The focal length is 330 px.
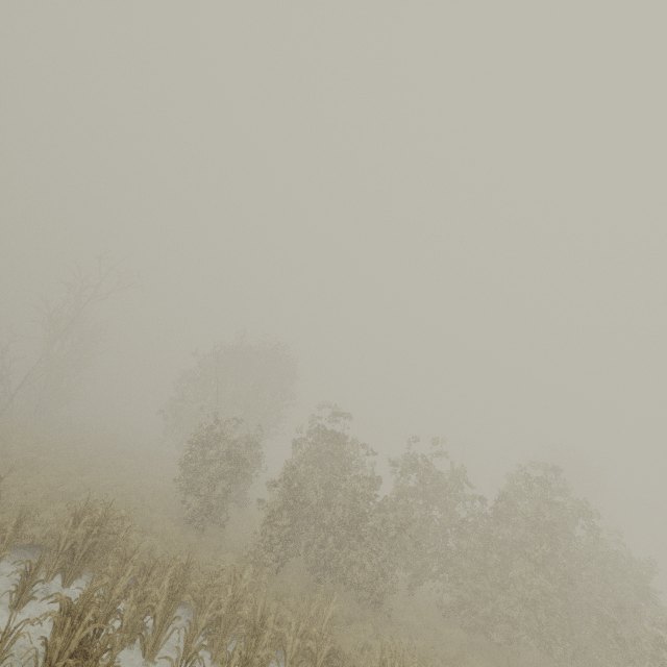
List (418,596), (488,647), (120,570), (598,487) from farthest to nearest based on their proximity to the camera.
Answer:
(598,487), (418,596), (488,647), (120,570)

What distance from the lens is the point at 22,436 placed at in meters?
20.8

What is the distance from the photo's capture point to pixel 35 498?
11.3 m

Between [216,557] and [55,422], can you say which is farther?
[55,422]

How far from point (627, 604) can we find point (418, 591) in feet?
29.0

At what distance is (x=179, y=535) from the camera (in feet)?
43.0

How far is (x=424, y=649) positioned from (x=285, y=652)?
5209 millimetres

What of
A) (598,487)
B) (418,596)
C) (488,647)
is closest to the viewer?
(488,647)

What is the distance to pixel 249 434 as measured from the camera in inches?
724

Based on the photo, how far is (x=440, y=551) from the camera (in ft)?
47.3

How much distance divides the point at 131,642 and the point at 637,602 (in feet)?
62.2

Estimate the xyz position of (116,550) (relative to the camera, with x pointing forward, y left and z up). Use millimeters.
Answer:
(9242, 6022, -6022)

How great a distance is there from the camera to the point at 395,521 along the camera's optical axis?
12.8 metres

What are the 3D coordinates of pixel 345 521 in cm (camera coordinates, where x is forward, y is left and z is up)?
(1241, -45, -700)

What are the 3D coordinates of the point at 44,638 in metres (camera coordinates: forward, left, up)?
(5.81, 5.04, -5.31)

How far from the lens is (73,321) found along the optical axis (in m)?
28.0

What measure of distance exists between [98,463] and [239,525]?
34.2ft

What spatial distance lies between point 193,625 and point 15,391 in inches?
1053

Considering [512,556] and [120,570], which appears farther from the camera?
[512,556]

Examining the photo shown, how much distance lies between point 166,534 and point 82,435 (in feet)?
69.3

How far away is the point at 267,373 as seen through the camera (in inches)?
1362

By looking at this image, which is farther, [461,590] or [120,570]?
[461,590]
